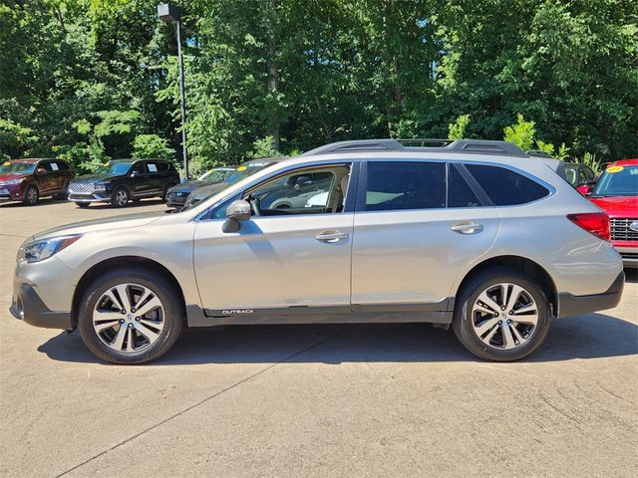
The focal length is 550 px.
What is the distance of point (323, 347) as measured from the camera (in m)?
4.96

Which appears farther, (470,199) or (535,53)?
(535,53)

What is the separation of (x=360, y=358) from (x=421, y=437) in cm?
136

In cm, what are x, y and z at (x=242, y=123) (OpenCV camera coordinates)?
(-326, -492, 2342)

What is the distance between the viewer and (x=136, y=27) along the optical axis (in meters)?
30.9

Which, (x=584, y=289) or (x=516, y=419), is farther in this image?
(x=584, y=289)

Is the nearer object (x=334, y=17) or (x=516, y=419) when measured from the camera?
(x=516, y=419)

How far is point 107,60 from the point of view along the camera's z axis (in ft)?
102

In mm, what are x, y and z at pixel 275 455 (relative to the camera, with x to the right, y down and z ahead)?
(-250, 1250, 3158)

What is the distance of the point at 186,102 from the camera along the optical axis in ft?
77.8

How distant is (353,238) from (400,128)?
729 inches

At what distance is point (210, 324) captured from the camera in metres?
4.50

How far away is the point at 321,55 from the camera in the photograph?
2278 centimetres

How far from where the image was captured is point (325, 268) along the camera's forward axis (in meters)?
4.43

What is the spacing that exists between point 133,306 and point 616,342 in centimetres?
435

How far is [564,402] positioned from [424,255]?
4.80 feet

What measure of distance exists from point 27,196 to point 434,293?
19758 millimetres

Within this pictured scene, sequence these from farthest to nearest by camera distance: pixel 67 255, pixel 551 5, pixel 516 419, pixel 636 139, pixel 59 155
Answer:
pixel 59 155 > pixel 636 139 > pixel 551 5 > pixel 67 255 > pixel 516 419

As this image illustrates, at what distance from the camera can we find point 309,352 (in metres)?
4.84

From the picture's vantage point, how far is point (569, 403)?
12.5 feet

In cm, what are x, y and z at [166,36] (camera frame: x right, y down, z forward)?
(-818, -1091, 2947)

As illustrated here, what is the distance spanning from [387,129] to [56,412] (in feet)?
71.5

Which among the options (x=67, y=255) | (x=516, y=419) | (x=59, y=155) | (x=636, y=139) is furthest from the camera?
(x=59, y=155)
